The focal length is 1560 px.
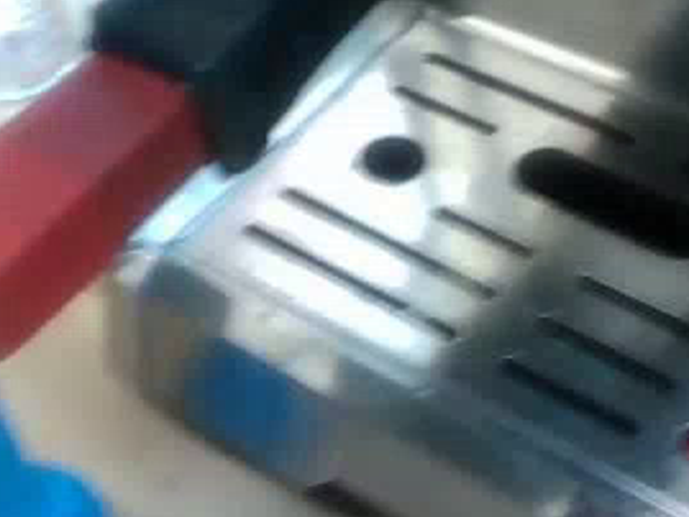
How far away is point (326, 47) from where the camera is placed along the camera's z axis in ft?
0.81

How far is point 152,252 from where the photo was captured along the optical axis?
399mm

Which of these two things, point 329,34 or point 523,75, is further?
point 523,75

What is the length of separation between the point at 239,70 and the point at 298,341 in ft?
0.50

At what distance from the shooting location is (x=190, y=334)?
39.0 centimetres

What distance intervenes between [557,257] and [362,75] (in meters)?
0.09

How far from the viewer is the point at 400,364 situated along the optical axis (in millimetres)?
362

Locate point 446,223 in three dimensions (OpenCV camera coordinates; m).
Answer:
(0.026, -0.009, 0.392)

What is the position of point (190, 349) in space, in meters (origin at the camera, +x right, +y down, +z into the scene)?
(-0.039, 0.023, 0.393)

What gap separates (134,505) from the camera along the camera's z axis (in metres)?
0.41

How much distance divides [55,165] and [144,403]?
22.8 centimetres

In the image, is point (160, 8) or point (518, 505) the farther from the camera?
point (518, 505)

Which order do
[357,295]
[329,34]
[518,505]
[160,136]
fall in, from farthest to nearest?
1. [357,295]
2. [518,505]
3. [329,34]
4. [160,136]

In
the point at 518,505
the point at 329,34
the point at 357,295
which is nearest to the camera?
the point at 329,34

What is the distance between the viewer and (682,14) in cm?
39.5

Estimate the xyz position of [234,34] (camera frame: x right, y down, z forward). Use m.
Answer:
(-0.016, -0.032, 0.226)

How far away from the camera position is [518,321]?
0.37 metres

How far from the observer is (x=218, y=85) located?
0.738ft

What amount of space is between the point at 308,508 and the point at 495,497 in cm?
7.6

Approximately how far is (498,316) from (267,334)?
0.06 m

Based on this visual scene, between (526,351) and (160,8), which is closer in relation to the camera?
(160,8)

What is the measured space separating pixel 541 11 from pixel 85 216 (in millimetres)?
242

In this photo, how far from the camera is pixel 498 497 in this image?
342 mm
